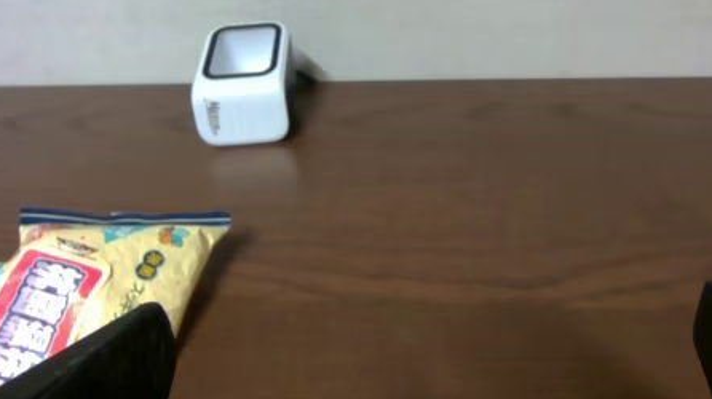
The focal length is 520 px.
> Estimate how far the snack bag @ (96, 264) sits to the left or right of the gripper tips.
left: 7.7 inches
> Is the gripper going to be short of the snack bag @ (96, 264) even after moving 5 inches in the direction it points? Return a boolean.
true
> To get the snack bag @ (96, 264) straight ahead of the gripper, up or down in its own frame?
down
